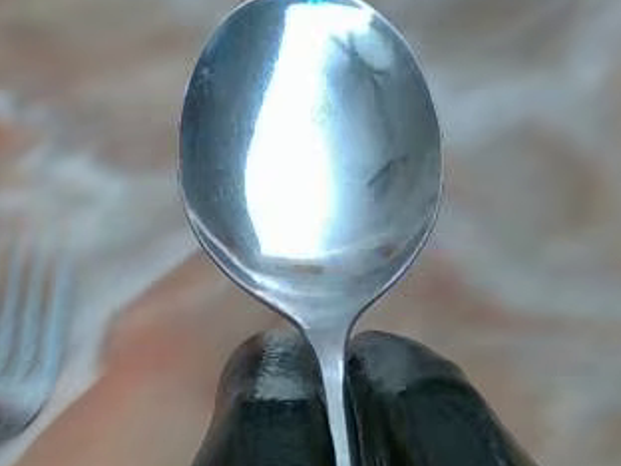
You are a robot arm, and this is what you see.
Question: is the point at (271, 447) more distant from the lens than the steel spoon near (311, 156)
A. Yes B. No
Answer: B.

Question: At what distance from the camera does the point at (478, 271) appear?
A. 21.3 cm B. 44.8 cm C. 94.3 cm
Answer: A.

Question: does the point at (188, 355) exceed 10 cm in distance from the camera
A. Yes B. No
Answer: A.

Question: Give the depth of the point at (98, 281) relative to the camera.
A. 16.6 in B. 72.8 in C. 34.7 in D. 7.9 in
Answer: D.

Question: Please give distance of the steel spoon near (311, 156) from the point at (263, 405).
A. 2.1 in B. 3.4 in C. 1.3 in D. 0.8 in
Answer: A.

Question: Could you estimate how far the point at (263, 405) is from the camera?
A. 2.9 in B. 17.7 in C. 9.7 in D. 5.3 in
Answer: A.

